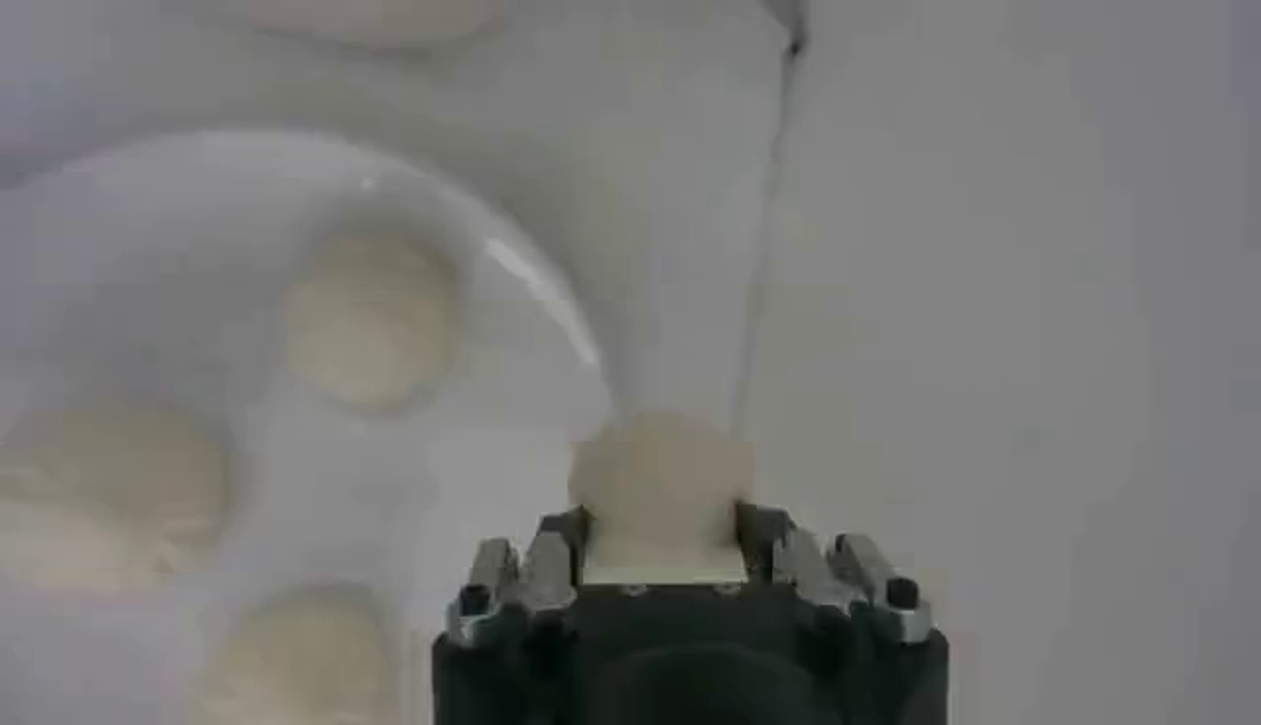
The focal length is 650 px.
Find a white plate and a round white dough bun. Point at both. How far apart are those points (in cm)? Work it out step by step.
White plate: at (160, 237), depth: about 26.7 cm
Round white dough bun: at (111, 467), depth: about 26.6 cm
Offset in the image plane: about 9.9 cm
Depth offset = 26.7 - 26.6 = 0.1 cm
Distance = sqrt(offset in the image plane^2 + depth offset^2) = sqrt(9.9^2 + 0.1^2) = 9.9 cm
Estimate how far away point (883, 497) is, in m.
0.514
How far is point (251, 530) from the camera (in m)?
0.292
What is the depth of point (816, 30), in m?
0.477
